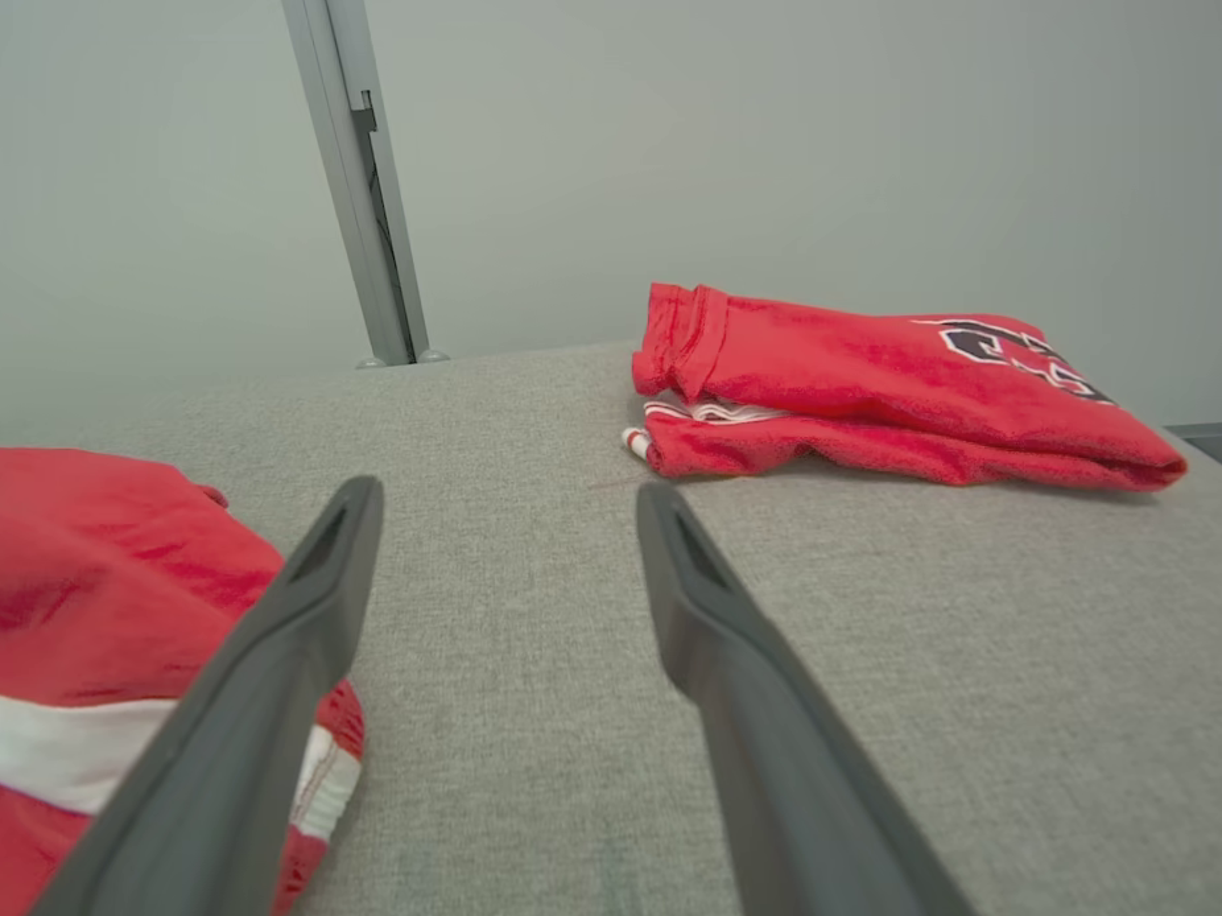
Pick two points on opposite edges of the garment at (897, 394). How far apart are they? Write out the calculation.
Real size ~ 19.8 cm
Opposite edges: (633, 378), (1122, 408)
Size in pixels = sqrt((1122 - 633)**2 + (408 - 378)**2) = 490 px
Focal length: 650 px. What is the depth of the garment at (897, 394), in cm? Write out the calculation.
Depth = focal length * real size / size in pixels = 650 * 19.8 / 490 = 26.3 cm
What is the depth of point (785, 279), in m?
0.661
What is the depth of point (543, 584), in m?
0.227
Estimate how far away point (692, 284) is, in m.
0.665
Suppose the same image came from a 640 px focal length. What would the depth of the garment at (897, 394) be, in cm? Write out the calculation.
Depth = focal length * real size / size in pixels = 640 * 19.8 / 490 = 25.9 cm
